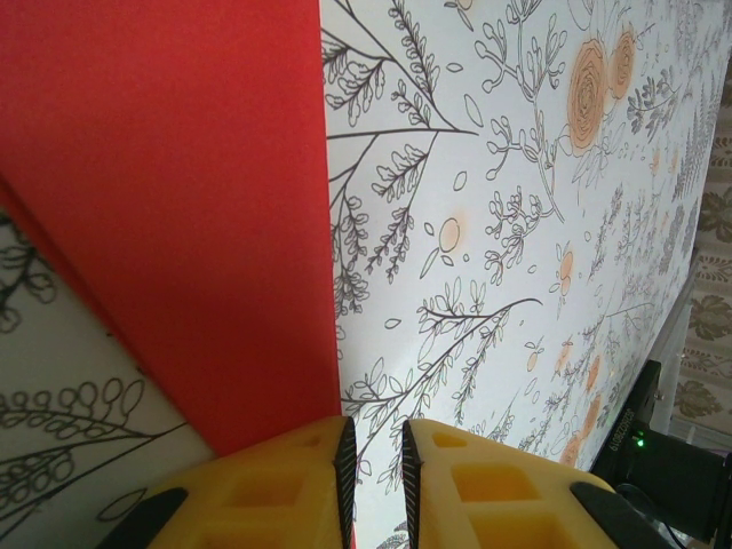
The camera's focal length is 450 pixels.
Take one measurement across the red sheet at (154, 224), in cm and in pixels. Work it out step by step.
Actual size ≈ 4.3 cm
Endpoints: (29, 231), (327, 215)
Size in pixels = sqrt((327 - 29)^2 + (231 - 215)^2) = 298 px
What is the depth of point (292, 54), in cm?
6.8
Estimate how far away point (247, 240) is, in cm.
6.9
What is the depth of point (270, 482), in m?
0.07
